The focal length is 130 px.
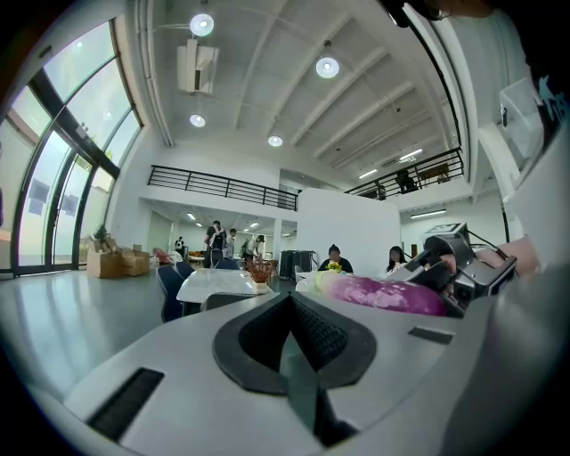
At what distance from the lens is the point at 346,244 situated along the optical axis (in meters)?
3.233

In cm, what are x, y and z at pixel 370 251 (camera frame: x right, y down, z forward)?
(181.7, 53.5, 262.5)

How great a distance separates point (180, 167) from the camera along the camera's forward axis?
13.043ft

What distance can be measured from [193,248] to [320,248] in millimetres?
7356

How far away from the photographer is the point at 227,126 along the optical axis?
15.599 feet

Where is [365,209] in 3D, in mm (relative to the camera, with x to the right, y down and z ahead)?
(1832, -404, 2877)

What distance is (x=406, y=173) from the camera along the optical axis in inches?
129.63

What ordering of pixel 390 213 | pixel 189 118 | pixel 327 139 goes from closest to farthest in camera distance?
1. pixel 390 213
2. pixel 189 118
3. pixel 327 139

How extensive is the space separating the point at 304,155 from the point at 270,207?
358.6 cm

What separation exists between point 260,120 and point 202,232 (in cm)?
685.6

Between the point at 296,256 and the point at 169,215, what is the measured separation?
20.217 feet

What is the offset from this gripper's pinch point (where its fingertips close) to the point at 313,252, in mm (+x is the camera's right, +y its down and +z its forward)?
(783, 728, 3917)

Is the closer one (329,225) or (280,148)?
(329,225)

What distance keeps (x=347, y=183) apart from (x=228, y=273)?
8447 mm

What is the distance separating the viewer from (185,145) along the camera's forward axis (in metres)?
4.096

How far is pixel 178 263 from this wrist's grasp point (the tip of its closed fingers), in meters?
1.573

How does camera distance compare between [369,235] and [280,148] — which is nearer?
[369,235]

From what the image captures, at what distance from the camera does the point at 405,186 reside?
342.8 centimetres

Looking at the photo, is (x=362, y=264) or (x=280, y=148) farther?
(x=280, y=148)

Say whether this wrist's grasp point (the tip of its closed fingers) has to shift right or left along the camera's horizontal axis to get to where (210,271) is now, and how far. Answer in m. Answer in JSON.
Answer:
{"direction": "left", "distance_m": 0.902}

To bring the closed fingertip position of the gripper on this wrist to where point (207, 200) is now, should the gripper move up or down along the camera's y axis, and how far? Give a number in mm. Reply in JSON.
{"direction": "up", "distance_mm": 967}

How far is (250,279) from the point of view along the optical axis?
4.203ft

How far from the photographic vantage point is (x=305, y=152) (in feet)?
21.634

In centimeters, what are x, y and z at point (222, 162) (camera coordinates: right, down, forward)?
(-257.3, -256.1, 473.8)

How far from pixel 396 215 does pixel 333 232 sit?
173.8 cm

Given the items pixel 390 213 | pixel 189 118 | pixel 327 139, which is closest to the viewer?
pixel 390 213

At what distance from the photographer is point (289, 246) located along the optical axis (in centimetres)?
874.5
